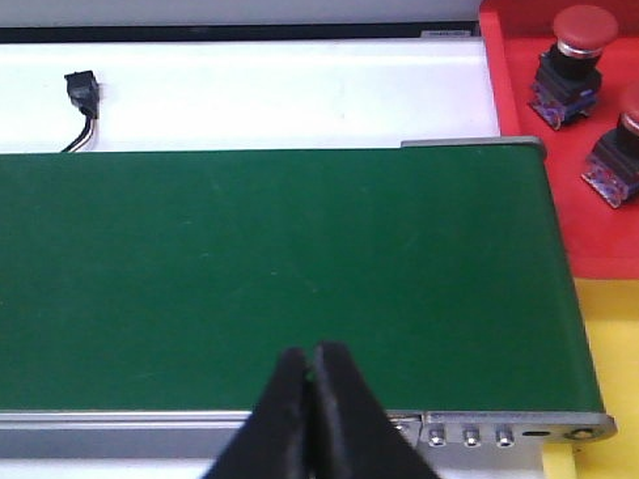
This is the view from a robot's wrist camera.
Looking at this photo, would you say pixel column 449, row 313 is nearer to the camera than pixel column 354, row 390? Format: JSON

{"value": false}

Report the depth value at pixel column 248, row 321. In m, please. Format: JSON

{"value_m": 0.304}

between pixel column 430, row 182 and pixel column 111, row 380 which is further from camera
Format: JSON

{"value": "pixel column 430, row 182"}

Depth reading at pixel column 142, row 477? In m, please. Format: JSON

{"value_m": 0.333}

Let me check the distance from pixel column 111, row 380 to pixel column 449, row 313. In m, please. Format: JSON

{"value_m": 0.157}

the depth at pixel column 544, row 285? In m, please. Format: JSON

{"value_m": 0.309}

